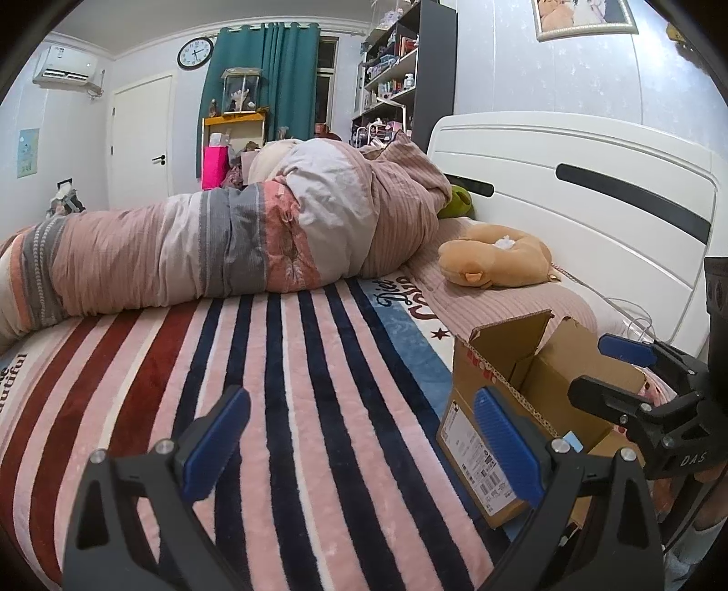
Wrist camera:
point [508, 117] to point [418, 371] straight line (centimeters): 101.4
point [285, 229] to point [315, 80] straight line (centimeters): 267.1
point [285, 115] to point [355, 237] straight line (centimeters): 252.6
